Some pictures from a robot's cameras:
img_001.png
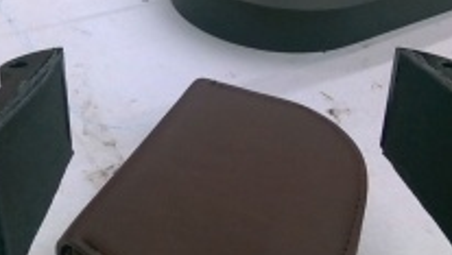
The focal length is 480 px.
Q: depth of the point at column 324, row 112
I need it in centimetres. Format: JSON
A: {"value_cm": 25.5}
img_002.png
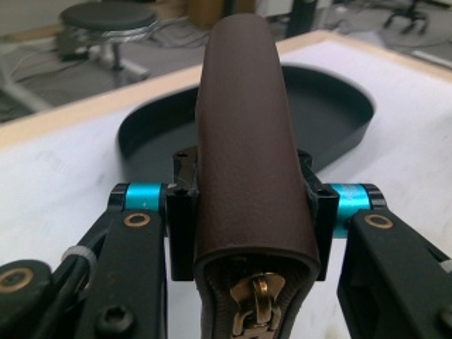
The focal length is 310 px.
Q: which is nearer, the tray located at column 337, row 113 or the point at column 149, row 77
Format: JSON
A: {"value": "tray located at column 337, row 113"}
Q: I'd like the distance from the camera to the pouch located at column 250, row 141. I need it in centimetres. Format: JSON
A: {"value_cm": 9.0}
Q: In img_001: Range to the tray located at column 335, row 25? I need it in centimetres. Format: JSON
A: {"value_cm": 28.8}
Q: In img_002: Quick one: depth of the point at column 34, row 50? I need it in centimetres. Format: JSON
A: {"value_cm": 194.5}
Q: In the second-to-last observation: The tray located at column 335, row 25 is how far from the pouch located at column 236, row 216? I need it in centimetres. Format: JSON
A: {"value_cm": 16.7}
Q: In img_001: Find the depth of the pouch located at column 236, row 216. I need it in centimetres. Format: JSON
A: {"value_cm": 16.3}
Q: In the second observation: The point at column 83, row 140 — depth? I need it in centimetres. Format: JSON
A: {"value_cm": 29.9}
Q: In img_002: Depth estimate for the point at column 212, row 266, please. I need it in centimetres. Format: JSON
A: {"value_cm": 7.5}
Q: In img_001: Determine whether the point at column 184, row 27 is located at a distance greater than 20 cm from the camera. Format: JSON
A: {"value": true}
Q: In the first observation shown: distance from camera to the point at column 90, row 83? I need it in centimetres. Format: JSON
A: {"value_cm": 25.3}
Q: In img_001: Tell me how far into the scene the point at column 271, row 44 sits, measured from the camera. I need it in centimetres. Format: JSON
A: {"value_cm": 28.9}
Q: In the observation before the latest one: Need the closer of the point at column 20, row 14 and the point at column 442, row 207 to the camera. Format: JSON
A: {"value": "point at column 442, row 207"}
